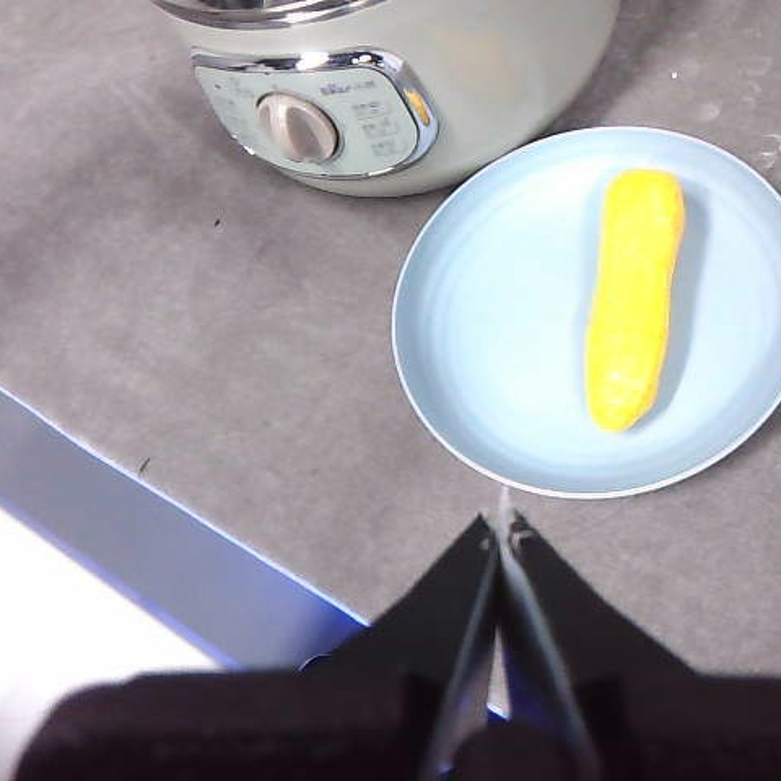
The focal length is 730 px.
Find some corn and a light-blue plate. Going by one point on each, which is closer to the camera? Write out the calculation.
Corn: at (641, 220), depth ≈ 34.1 cm
Light-blue plate: at (493, 293), depth ≈ 38.6 cm
Compare the depths: 34.1 < 38.6
Answer: corn
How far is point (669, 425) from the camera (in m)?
0.336
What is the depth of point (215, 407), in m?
0.405
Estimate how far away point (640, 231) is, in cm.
34.0
